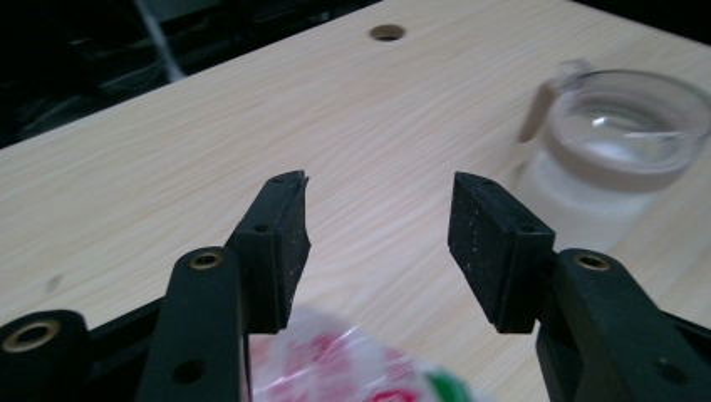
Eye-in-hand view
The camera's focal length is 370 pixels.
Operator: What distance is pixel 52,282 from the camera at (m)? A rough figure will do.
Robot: 0.28 meters
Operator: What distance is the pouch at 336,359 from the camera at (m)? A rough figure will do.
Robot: 0.23 meters
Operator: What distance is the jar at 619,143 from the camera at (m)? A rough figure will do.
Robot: 0.24 meters
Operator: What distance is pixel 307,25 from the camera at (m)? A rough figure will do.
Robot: 1.12 meters
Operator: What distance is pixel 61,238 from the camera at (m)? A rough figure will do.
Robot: 0.31 meters
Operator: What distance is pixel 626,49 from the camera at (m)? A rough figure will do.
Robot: 0.43 meters
